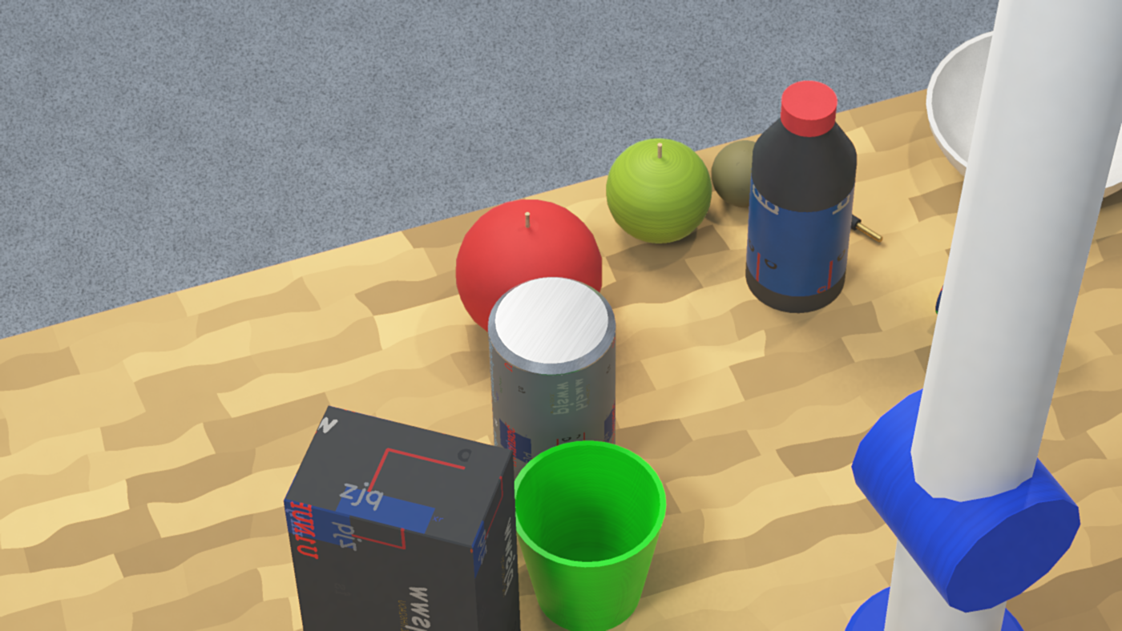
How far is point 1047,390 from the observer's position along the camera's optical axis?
1163 millimetres

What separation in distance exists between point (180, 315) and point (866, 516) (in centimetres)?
41.2

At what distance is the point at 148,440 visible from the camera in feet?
4.89

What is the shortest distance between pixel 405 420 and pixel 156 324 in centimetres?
16.3

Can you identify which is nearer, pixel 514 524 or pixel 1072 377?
pixel 514 524

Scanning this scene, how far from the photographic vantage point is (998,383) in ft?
3.76

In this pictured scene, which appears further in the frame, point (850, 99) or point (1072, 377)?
point (850, 99)

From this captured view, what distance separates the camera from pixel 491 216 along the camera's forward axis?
1501 millimetres

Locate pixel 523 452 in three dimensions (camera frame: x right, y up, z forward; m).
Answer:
(-0.020, -0.072, 1.421)

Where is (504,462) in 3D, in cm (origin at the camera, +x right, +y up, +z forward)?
(-2.7, -7.0, 127.2)

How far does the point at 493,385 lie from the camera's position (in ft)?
4.62

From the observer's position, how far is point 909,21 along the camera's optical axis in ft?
10.07

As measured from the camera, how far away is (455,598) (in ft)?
4.19

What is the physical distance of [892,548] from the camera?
1.44 meters

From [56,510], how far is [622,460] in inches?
12.44

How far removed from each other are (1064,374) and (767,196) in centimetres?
19.9

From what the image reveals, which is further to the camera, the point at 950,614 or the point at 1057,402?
the point at 1057,402

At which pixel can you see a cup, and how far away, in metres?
[588, 524], 1.425 metres
